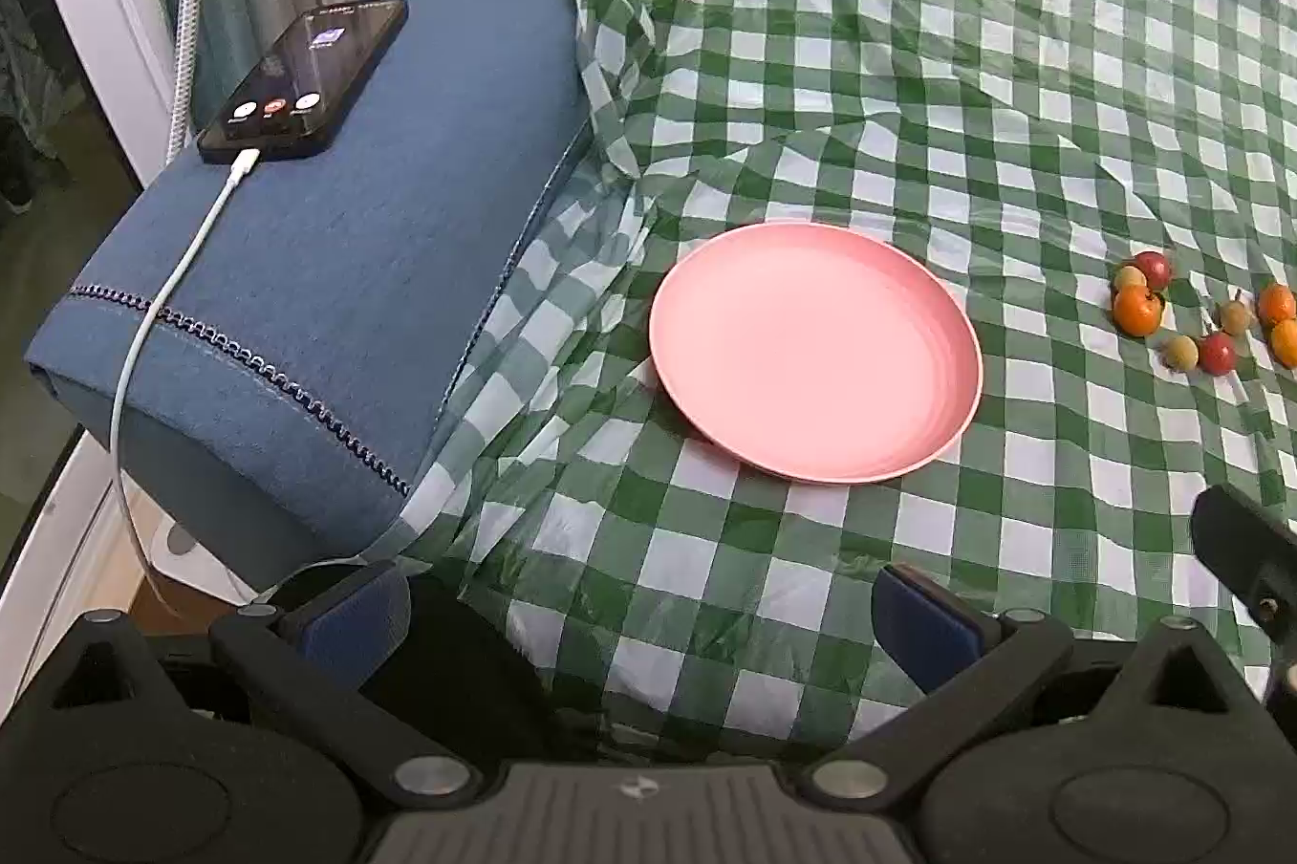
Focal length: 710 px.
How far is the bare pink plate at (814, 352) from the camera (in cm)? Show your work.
Real size ≈ 19.8 cm
Edge pixels: (655, 297), (976, 410)
Size in the image = √((976 − 655)² + (410 − 297)²) = 340 px
Distance = focal length × real size / size in the image = 710 × 19.8 / 340 = 41.3 cm
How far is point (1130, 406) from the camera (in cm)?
39.0
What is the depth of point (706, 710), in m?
0.308
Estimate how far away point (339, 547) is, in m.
0.285
